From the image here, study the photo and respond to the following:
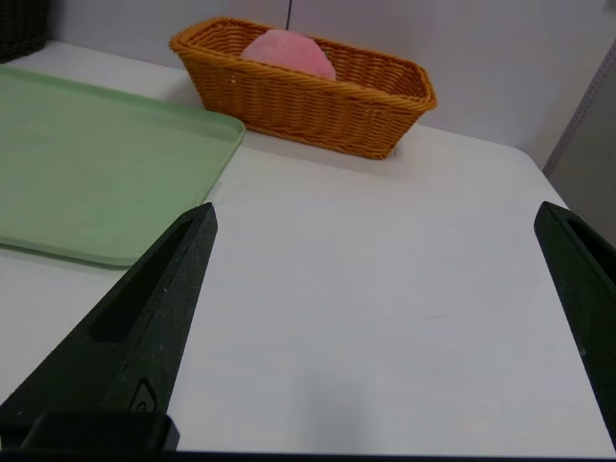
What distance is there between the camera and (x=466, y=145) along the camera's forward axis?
0.601m

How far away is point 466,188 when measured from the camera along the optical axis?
1.597ft

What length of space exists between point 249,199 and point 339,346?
173 mm

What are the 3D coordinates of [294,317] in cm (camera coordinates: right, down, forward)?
(-0.8, 5.7, 27.7)

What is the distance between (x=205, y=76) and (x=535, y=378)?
418 millimetres

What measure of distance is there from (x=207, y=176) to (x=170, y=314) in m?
0.326

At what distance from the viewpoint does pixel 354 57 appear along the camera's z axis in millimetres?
578

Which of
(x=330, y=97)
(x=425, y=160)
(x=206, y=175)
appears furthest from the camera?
(x=425, y=160)

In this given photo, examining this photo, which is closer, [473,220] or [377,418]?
[377,418]

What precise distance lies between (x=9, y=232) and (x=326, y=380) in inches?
9.27

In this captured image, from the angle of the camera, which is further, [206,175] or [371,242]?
[206,175]

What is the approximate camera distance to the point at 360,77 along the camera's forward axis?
0.584 metres

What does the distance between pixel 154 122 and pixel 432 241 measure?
0.326 metres

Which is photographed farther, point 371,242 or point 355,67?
point 355,67

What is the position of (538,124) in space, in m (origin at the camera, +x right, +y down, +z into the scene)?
(0.356, -0.165, 0.616)

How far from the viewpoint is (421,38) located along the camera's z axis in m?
0.567

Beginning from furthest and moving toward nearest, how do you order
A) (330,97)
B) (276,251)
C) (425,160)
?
(425,160) → (330,97) → (276,251)

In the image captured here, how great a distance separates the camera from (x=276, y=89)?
0.449m

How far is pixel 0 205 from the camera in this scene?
0.317 meters

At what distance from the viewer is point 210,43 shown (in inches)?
21.11

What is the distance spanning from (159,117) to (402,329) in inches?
14.36

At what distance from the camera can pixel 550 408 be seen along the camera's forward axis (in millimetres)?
249

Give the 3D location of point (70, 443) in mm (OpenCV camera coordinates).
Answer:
(-31, 28, 57)
